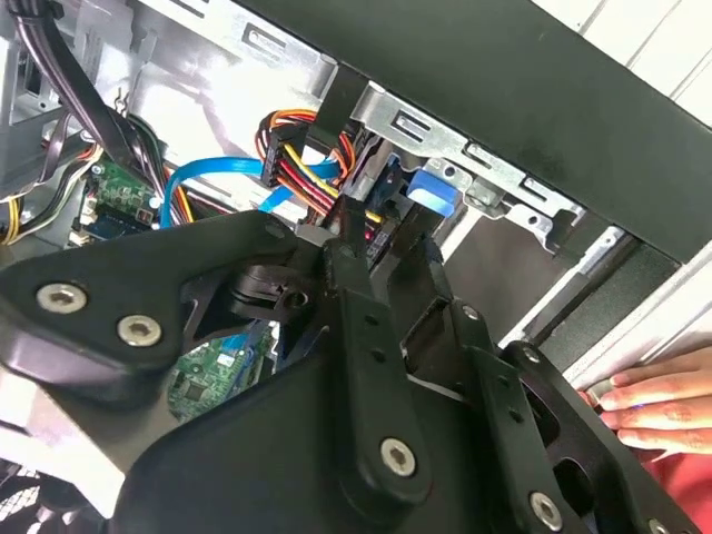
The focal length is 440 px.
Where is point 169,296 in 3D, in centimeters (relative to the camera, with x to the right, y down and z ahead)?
(-3.2, 0.6, 7.7)

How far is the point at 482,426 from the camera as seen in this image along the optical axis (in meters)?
0.083

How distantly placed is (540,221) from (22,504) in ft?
1.307

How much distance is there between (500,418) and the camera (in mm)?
83

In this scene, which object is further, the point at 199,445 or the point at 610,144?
the point at 610,144

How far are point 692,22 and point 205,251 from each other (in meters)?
0.321

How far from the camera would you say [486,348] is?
0.114 meters

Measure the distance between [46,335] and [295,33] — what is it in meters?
0.094

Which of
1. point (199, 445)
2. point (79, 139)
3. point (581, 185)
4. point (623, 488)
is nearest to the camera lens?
point (199, 445)

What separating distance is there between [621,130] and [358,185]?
0.086m

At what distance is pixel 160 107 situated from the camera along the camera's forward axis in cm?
29.6

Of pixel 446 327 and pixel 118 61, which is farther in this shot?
pixel 118 61

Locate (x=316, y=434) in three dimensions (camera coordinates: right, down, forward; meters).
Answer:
(-0.006, 0.027, 0.071)

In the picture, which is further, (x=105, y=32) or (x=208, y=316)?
(x=105, y=32)

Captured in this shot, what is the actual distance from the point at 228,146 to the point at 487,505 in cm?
28.9

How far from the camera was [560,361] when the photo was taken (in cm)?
17.0

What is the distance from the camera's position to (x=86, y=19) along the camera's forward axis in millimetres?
215

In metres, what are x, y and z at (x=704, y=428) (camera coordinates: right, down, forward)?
(0.280, 0.132, 0.348)

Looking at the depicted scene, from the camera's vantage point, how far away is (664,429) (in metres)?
0.361

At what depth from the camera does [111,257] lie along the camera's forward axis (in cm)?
7.8

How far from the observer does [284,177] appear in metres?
0.165

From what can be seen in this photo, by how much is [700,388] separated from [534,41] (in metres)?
0.364

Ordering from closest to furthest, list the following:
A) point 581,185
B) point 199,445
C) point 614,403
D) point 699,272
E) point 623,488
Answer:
point 199,445 → point 623,488 → point 581,185 → point 699,272 → point 614,403
